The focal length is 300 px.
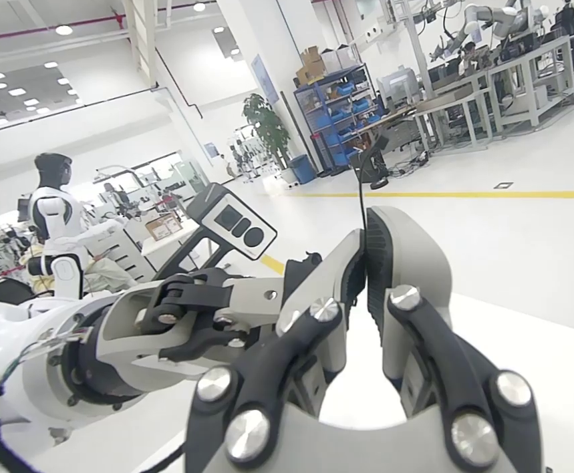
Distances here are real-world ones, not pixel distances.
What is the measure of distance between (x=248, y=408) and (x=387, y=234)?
0.07 metres

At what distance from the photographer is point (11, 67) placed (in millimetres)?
6243

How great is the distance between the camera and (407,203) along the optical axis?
2691 millimetres

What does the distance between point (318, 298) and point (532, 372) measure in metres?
0.37

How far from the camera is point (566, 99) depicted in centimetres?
285.0

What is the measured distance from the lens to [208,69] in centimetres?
660.3

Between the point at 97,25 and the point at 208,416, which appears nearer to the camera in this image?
the point at 208,416

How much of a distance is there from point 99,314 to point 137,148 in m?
7.37

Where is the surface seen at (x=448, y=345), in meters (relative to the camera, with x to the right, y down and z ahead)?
(0.040, 0.027, 0.067)

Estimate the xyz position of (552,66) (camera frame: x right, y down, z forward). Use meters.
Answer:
(3.036, -1.982, 2.723)

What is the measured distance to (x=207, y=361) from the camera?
6.57 inches

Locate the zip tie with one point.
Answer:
(362, 184)

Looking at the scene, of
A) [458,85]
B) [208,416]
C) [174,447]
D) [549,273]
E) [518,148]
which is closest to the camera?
[208,416]

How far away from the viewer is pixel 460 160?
2988mm

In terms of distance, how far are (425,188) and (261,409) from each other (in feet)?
10.17

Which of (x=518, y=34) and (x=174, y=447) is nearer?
(x=174, y=447)

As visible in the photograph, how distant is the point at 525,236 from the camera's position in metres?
1.43

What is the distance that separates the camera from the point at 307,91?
462.7cm
